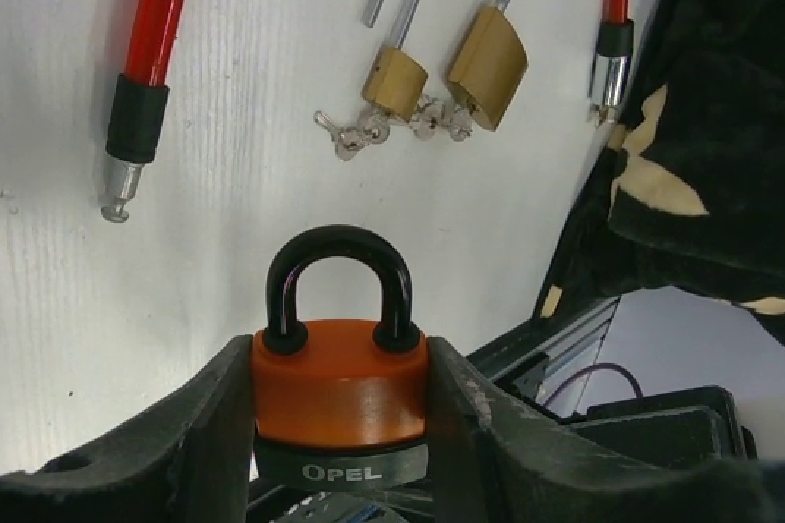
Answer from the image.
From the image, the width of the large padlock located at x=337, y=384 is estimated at 4 cm.
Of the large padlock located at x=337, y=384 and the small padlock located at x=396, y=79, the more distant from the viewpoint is the small padlock.
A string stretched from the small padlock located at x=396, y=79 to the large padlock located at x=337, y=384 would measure 18 cm.
